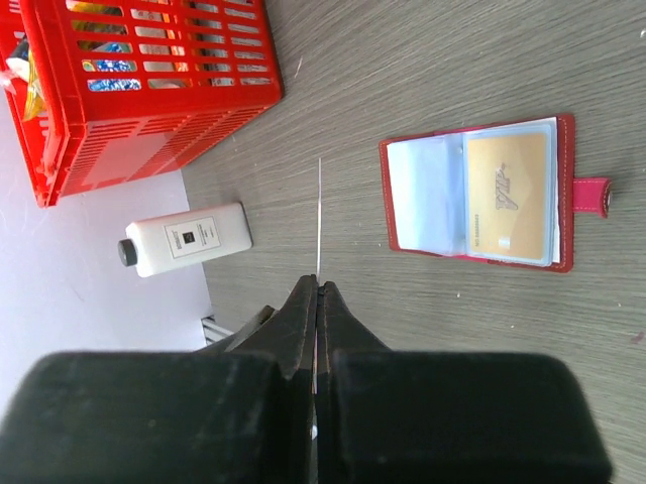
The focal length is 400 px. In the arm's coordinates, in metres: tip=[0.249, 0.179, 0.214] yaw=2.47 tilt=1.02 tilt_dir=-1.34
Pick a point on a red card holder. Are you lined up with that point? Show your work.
Red card holder: at (579, 194)
Where the gripper would land if it went straight down: (546, 215)
Gap right in the picture ~ 0.016 m
Gap up in the picture ~ 0.017 m
Picture right, in the arm's axes = (cos(yaw), sin(yaw)) = (cos(2.47), sin(2.47)) = (-0.783, 0.622)
Picture up, in the arm's axes = (-sin(yaw), cos(yaw)) = (-0.622, -0.783)
Move = gap right * picture right + gap up * picture up = 0.016 * (-0.783, 0.622) + 0.017 * (-0.622, -0.783) = (-0.023, -0.003) m
Target = tip + move = (0.249, 0.179) + (-0.023, -0.003) = (0.226, 0.176) m
Length of the move = sqrt((-0.023)**2 + (-0.003)**2) = 0.023 m
Lined up (within 0.02 m)? 0.023 >= 0.02, so no
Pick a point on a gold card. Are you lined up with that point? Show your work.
Gold card: at (506, 165)
Where the gripper would land if it went straight down: (546, 215)
Gap right in the picture ~ -0.030 m
Gap up in the picture ~ 0.030 m
Picture right, in the arm's axes = (cos(yaw), sin(yaw)) = (cos(2.47), sin(2.47)) = (-0.783, 0.622)
Picture up, in the arm's axes = (-sin(yaw), cos(yaw)) = (-0.622, -0.783)
Move = gap right * picture right + gap up * picture up = -0.030 * (-0.783, 0.622) + 0.030 * (-0.622, -0.783) = (0.005, -0.042) m
Target = tip + move = (0.249, 0.179) + (0.005, -0.042) = (0.254, 0.137) m
Length of the move = sqrt(0.005**2 + (-0.042)**2) = 0.042 m
Lined up (within 0.02 m)? 0.042 >= 0.02, so no
